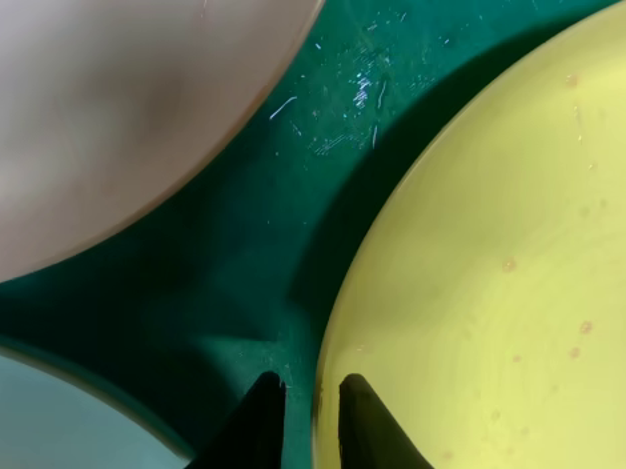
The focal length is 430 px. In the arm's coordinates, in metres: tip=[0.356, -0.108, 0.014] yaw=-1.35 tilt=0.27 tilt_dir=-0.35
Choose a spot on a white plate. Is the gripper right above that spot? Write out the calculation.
White plate: at (57, 121)
Where the gripper would land: (299, 355)
Gap right in the picture: about -0.051 m
Gap up in the picture: about 0.057 m
Picture right, in the arm's axes = (cos(yaw), sin(yaw)) = (cos(-1.35), sin(-1.35)) = (0.219, -0.976)
Picture up, in the arm's axes = (-sin(yaw), cos(yaw)) = (0.976, 0.219)
Move = gap right * picture right + gap up * picture up = -0.051 * (0.219, -0.976) + 0.057 * (0.976, 0.219) = (0.044, 0.062) m
Target = tip + move = (0.356, -0.108) + (0.044, 0.062) = (0.400, -0.046) m
Distance to move = sqrt(0.044^2 + 0.062^2) = 0.076 m
Lined up (within 0.02 m)? 0.076 >= 0.02, so no
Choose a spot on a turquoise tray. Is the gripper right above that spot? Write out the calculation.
Turquoise tray: at (257, 267)
Where the gripper would land: (299, 355)
Gap right in the picture: about -0.010 m
Gap up in the picture: about 0.024 m
Picture right, in the arm's axes = (cos(yaw), sin(yaw)) = (cos(-1.35), sin(-1.35)) = (0.219, -0.976)
Picture up, in the arm's axes = (-sin(yaw), cos(yaw)) = (0.976, 0.219)
Move = gap right * picture right + gap up * picture up = -0.010 * (0.219, -0.976) + 0.024 * (0.976, 0.219) = (0.021, 0.015) m
Target = tip + move = (0.356, -0.108) + (0.021, 0.015) = (0.377, -0.093) m
Distance to move = sqrt(0.021^2 + 0.015^2) = 0.026 m
Lined up (within 0.02 m)? 0.026 >= 0.02, so no
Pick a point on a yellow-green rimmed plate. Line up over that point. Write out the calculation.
Yellow-green rimmed plate: at (550, 267)
Where the gripper would land: (299, 355)
Gap right in the picture: about 0.068 m
Gap up in the picture: about 0.022 m
Picture right, in the arm's axes = (cos(yaw), sin(yaw)) = (cos(-1.35), sin(-1.35)) = (0.219, -0.976)
Picture up, in the arm's axes = (-sin(yaw), cos(yaw)) = (0.976, 0.219)
Move = gap right * picture right + gap up * picture up = 0.068 * (0.219, -0.976) + 0.022 * (0.976, 0.219) = (0.036, -0.062) m
Target = tip + move = (0.356, -0.108) + (0.036, -0.062) = (0.392, -0.170) m
Distance to move = sqrt(0.036^2 + (-0.062)^2) = 0.072 m
Lined up to begin with (within 0.02 m)? 0.072 >= 0.02, so no
